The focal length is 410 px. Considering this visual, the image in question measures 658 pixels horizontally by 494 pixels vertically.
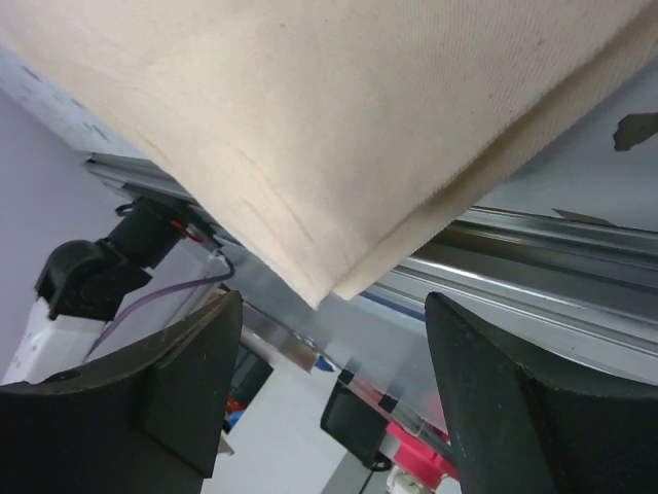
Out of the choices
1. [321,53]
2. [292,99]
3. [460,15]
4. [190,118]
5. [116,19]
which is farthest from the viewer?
[190,118]

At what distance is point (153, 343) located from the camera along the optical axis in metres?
0.096

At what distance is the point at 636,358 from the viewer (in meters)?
0.128

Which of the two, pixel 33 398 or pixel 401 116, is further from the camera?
pixel 401 116

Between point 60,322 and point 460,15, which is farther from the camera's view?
point 60,322

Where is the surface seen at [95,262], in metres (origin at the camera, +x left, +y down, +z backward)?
(0.247, 0.010, -0.408)

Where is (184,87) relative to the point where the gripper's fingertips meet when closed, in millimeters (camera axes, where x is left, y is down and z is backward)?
(63, -87, -19)

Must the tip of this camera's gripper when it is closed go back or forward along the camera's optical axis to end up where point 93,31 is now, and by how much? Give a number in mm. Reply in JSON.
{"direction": "forward", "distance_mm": 26}

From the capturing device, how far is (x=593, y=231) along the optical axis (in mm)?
97

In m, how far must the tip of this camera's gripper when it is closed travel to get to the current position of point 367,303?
0.142

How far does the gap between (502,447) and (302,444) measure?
2516 millimetres

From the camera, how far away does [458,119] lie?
0.092 m

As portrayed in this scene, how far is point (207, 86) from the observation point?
0.154 m

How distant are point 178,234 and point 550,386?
0.457 m

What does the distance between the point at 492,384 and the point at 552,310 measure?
6.5 cm

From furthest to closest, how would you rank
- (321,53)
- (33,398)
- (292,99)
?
(292,99) → (321,53) → (33,398)

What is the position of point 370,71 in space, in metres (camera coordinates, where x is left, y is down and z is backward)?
(-0.008, -0.043, -0.096)

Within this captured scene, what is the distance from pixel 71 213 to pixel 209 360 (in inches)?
27.50

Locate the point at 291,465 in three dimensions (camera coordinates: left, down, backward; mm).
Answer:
(265, 1227, -2325)

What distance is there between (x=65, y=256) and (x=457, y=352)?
1.420 ft

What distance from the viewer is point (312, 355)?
33.36 inches

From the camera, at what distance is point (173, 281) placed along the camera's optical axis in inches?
31.40

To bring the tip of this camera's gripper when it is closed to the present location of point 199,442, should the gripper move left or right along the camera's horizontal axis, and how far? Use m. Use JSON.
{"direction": "left", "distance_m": 0.034}

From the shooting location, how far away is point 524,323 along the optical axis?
6.22 inches

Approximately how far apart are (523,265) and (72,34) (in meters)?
0.228

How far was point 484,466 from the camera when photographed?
0.299 feet
